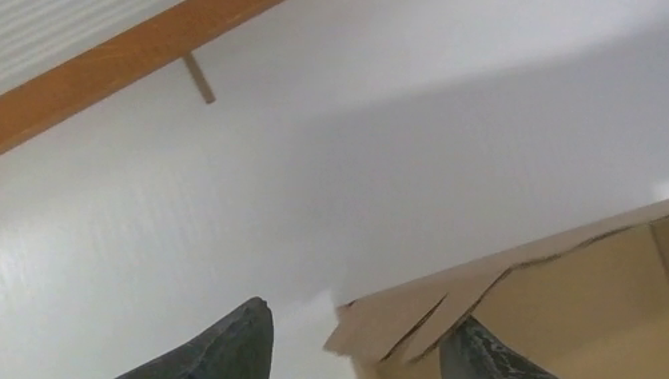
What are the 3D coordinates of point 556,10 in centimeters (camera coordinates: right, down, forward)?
(13.6, -10.9, 35.2)

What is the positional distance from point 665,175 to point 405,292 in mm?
185

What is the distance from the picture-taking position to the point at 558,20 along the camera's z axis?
351 mm

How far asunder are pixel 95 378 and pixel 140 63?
0.481 ft

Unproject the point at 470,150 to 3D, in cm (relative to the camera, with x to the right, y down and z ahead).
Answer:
(7.7, -2.2, 32.1)

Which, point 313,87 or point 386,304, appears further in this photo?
point 313,87

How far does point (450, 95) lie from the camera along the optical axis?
0.327 metres

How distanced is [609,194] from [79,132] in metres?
0.288

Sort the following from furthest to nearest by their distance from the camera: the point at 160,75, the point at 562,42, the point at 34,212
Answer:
1. the point at 562,42
2. the point at 160,75
3. the point at 34,212

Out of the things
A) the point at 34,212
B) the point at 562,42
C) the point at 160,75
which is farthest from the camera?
the point at 562,42

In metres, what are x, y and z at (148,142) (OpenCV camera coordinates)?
(-0.090, -0.023, 0.294)

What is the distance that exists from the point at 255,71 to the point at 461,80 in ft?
0.376

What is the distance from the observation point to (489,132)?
1.067 ft

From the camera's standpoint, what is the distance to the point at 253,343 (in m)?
0.117

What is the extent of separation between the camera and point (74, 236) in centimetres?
27.8

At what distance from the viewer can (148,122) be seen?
0.296 m

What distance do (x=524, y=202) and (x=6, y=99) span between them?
26.0cm

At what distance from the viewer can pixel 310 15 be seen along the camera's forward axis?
32.4 cm

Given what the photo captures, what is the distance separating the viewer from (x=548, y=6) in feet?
1.154

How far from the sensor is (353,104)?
316 mm

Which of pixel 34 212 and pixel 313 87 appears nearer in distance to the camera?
pixel 34 212

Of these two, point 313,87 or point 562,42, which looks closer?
point 313,87

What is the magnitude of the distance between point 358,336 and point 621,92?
0.223 m
